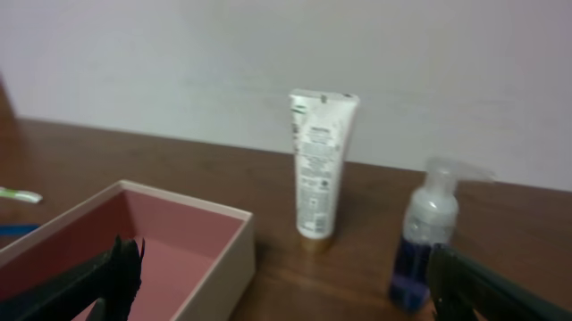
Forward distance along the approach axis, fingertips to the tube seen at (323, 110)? 9.3 inches
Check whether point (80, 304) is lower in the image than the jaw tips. yes
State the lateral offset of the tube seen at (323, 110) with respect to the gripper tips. 1.6 inches right
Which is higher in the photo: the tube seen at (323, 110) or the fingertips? the tube seen at (323, 110)
